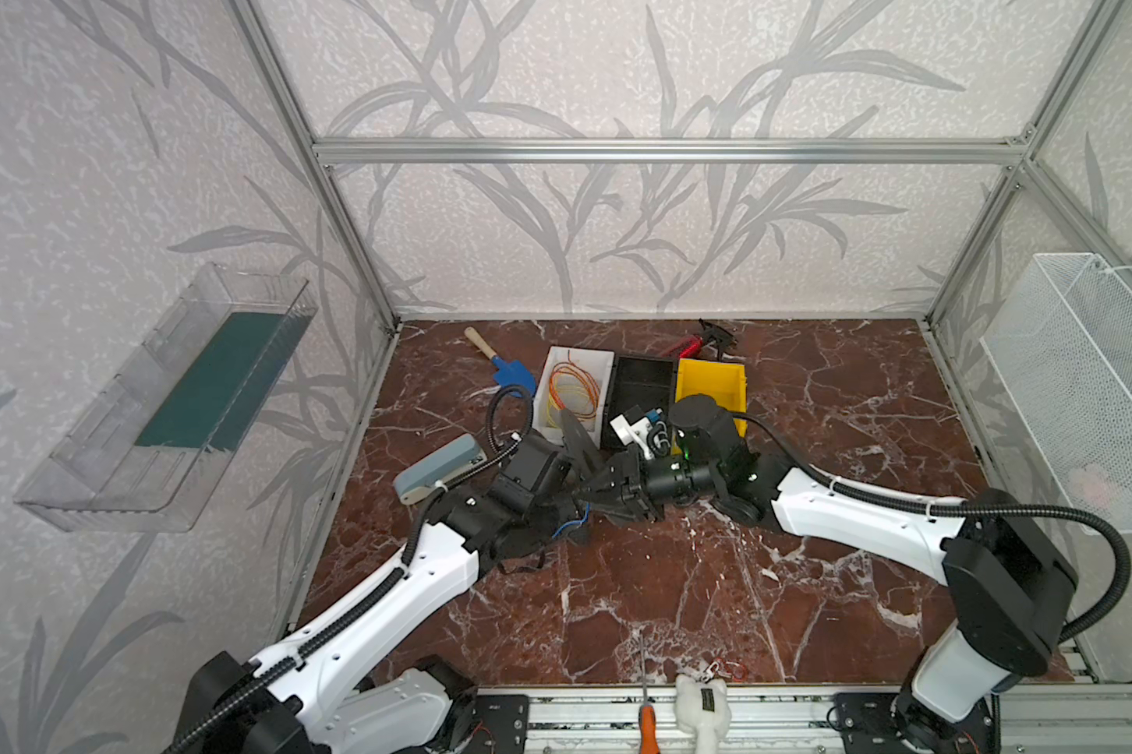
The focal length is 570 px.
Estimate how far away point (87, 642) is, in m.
0.598
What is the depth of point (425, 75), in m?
0.891
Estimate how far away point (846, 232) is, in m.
1.126
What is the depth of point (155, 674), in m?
0.684
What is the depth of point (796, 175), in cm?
103.4
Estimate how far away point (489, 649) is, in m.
0.817
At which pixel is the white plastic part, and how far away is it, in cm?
(702, 707), 73.5 cm
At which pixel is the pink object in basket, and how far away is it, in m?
(1091, 482), 0.745 m
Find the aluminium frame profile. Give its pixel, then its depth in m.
(953, 153), 0.962 m
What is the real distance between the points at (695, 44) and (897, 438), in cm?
75.4
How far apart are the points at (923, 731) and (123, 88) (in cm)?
114.8
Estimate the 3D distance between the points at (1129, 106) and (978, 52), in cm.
21.5
